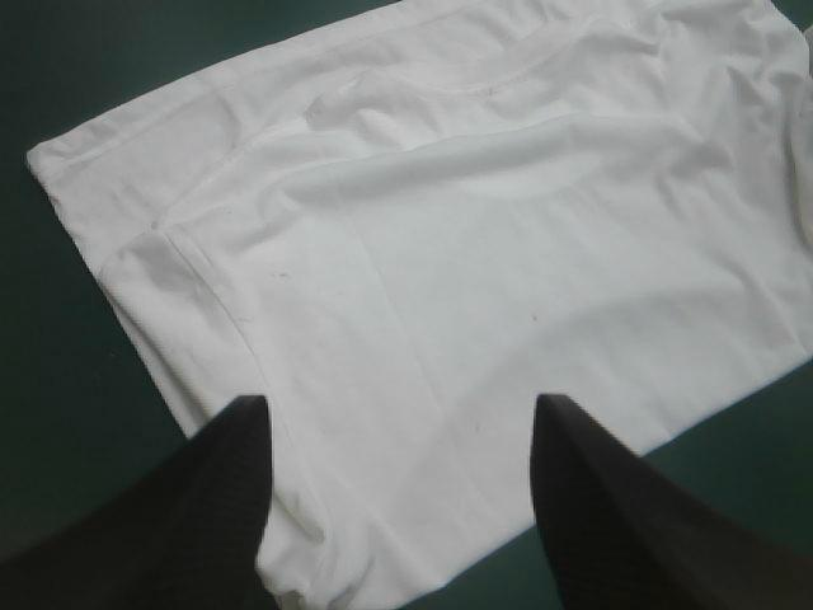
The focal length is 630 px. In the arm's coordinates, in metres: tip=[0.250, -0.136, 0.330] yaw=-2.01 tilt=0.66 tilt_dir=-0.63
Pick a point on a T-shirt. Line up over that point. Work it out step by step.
T-shirt: pixel (457, 278)
Where the gripper would land: (345, 453)
Offset right in the image ≈ 0.071 m
Offset up in the image ≈ 0.103 m
Image right, in the arm's axes = (cos(yaw), sin(yaw)) = (cos(-2.01), sin(-2.01)) = (-0.425, -0.905)
Image up, in the arm's axes = (-sin(yaw), cos(yaw)) = (0.905, -0.425)
Move = offset right × image right + offset up × image up = 0.071 × (-0.425, -0.905) + 0.103 × (0.905, -0.425) = (0.063, -0.108) m
New position = tip + move = (0.250, -0.136) + (0.063, -0.108) = (0.313, -0.244) m
Distance to move = √(0.063² + (-0.108)²) = 0.125 m
Lined up to begin with (within 0.02 m)? 0.125 ≥ 0.02, so no
